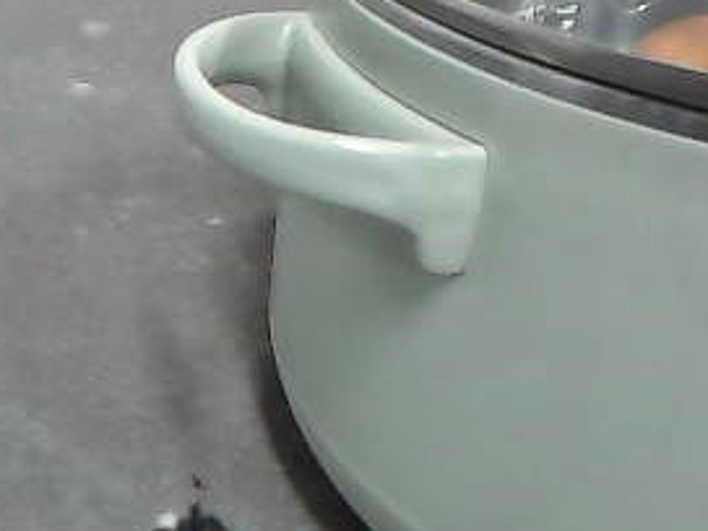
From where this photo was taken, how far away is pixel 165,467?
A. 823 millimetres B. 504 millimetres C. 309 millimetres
C
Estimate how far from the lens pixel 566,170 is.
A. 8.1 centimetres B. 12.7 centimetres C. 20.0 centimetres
C
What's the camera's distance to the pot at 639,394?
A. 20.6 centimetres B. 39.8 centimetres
A
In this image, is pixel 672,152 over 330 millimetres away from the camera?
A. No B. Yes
A
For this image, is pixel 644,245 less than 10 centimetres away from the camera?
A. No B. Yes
A
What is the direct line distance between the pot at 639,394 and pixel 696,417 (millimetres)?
9 millimetres
